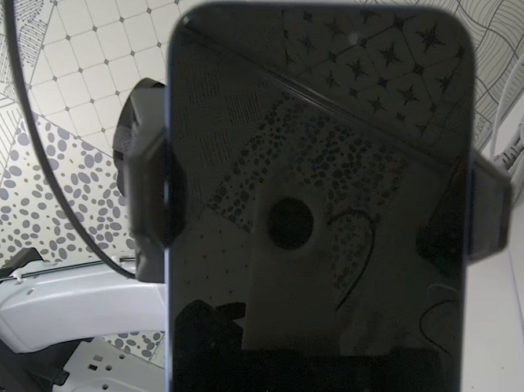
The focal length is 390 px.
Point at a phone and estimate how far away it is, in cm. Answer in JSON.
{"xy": [323, 161], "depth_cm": 8.8}
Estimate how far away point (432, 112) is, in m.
0.09
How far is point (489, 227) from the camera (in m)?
0.09
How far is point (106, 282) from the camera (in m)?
0.34
